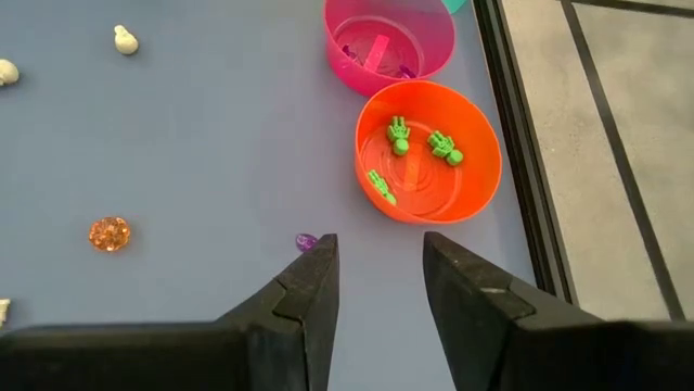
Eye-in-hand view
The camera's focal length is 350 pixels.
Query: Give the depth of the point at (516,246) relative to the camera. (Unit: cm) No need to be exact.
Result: From the viewpoint of this photo, the point at (516,246) is 30 cm away.
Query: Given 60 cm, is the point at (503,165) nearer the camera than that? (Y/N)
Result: Y.
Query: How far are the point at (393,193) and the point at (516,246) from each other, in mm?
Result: The point at (516,246) lies at a distance from the point at (393,193) of about 119 mm.
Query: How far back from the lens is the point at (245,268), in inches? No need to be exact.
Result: Relative to the camera, the point at (245,268) sits at a depth of 10 in.
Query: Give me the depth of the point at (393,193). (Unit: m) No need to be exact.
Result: The estimated depth of the point at (393,193) from the camera is 0.29 m.
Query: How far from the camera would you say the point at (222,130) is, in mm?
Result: Looking through the camera, the point at (222,130) is about 283 mm away.
